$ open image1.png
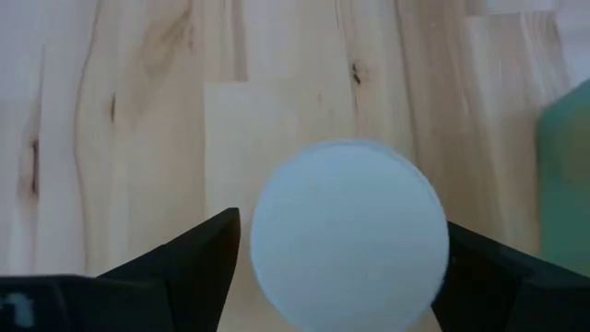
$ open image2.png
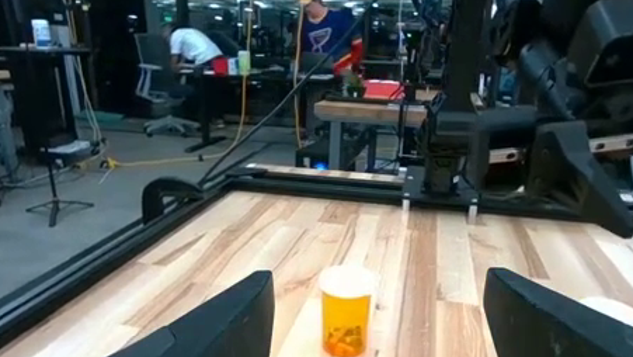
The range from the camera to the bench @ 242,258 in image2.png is 0.558 m.
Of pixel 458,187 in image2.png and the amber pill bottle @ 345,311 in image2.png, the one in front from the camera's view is the amber pill bottle @ 345,311 in image2.png.
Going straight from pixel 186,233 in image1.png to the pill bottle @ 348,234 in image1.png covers 0.047 m.
